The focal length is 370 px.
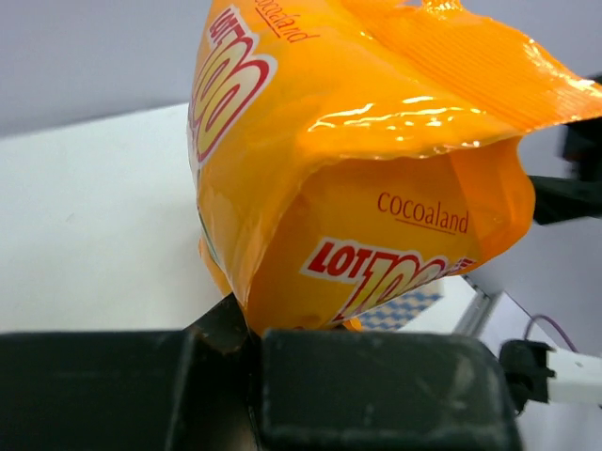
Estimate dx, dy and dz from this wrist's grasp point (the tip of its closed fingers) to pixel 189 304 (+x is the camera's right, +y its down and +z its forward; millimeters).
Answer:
(-143, 91, 374)

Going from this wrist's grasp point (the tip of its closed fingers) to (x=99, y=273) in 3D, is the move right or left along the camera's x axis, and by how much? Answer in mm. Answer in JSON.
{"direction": "left", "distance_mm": 256}

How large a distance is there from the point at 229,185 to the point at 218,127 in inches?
0.77

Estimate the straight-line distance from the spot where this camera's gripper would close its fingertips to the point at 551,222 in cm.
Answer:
33.8

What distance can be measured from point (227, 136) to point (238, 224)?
23 millimetres

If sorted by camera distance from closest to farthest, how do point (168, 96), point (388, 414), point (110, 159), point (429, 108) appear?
point (388, 414) → point (429, 108) → point (110, 159) → point (168, 96)

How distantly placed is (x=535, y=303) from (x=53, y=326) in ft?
2.960

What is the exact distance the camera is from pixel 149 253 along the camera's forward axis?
1.775 ft

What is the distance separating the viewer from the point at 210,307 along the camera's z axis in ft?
1.754

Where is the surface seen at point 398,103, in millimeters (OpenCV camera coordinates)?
(22, -27, 78)

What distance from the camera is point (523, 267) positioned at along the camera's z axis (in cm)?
78.9

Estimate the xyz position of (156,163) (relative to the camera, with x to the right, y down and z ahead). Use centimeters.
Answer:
(-23.8, -11.5, 64.0)

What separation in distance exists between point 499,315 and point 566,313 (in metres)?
0.135

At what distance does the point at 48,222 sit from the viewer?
19.77 inches

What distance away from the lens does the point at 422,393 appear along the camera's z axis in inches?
1.22

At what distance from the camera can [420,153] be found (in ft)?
0.240

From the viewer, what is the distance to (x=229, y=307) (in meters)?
0.095

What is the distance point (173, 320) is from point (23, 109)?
1.287ft

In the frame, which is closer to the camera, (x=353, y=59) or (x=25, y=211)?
(x=353, y=59)

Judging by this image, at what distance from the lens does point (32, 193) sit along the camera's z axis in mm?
515

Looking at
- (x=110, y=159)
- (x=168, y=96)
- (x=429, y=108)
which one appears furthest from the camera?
(x=168, y=96)

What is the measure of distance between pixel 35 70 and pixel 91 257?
0.276m

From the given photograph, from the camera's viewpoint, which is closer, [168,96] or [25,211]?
[25,211]

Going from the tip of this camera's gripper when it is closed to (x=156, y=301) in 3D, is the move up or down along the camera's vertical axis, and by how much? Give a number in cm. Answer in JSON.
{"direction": "down", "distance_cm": 8.2}

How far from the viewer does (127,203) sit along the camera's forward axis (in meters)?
0.571

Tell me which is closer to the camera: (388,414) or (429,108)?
(388,414)

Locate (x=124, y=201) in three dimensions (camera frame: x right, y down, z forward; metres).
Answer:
(-0.263, -0.043, 0.571)
